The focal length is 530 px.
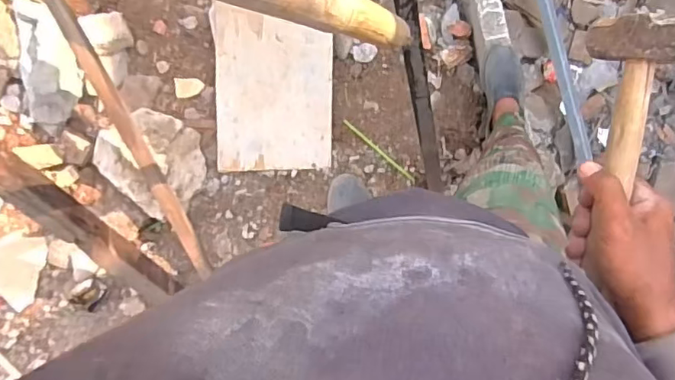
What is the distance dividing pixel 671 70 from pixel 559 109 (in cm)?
43.5

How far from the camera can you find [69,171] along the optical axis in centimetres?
150.7

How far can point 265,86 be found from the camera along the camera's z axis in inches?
57.02

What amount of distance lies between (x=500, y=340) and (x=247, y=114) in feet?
4.213

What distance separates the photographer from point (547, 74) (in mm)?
1616

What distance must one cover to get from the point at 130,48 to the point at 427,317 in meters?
1.443

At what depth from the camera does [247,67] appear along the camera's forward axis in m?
1.442

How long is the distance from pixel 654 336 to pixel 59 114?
1.475 m

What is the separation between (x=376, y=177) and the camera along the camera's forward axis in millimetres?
1440

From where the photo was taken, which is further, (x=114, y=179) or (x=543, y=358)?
(x=114, y=179)

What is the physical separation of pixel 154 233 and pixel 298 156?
0.406 meters

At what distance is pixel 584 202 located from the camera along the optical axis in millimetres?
438

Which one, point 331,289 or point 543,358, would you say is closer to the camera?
point 543,358

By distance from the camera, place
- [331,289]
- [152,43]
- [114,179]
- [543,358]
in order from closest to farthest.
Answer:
[543,358] → [331,289] → [114,179] → [152,43]

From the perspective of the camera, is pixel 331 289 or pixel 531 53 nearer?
pixel 331 289

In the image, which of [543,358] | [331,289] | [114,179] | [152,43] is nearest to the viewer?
[543,358]

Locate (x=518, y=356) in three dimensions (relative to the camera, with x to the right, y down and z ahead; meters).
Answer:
(0.088, 0.080, 0.249)

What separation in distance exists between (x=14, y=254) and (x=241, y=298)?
1.472 m

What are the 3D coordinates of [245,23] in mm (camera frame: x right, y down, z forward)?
(-231, -438, 1411)

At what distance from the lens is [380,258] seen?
32.4 centimetres

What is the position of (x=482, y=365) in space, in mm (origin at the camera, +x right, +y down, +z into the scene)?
(68, 80, 241)

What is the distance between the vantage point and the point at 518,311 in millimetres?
283

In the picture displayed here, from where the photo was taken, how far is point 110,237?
1162mm
